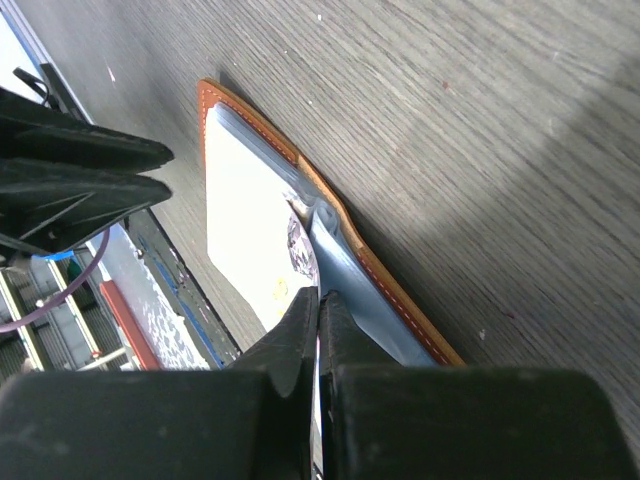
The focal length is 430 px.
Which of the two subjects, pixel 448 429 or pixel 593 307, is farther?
pixel 593 307

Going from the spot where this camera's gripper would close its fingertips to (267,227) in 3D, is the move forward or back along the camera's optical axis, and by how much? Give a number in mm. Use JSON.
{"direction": "forward", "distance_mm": 19}

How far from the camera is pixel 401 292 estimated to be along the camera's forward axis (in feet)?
0.43

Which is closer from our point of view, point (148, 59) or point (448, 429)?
point (448, 429)

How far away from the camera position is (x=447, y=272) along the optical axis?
119 millimetres

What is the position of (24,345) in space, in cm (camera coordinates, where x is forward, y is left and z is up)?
(354.0, 242.1, -86.6)

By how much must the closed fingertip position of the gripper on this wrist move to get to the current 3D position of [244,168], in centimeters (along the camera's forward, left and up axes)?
(1.6, 2.8, 4.7)

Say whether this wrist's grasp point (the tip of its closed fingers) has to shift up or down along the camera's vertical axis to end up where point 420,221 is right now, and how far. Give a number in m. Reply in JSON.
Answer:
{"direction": "up", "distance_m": 0.025}

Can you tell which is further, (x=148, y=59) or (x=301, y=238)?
(x=148, y=59)

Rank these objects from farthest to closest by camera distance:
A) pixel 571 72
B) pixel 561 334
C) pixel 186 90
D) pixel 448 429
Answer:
pixel 186 90
pixel 561 334
pixel 571 72
pixel 448 429

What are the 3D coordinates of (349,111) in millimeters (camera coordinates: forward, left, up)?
(125, -9, 37)

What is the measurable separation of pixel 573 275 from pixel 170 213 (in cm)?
28.9

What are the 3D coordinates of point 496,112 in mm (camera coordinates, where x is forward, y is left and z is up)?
(90, -37, 27)

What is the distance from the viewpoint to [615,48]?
0.227 feet

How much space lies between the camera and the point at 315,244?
0.14 metres

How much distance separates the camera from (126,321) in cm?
76.5

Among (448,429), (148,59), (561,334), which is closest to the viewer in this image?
(448,429)

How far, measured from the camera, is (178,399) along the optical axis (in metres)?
0.03

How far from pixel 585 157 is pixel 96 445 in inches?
3.41

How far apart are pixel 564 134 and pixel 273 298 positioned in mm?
135

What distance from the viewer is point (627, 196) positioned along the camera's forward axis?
0.249 feet

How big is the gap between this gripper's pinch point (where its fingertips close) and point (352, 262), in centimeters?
2.2

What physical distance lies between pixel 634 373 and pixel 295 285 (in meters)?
0.11

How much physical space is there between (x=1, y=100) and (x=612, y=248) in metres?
0.25

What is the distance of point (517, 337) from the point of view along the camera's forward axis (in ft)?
0.35

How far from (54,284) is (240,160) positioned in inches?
175.59

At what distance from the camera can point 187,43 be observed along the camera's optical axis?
191mm
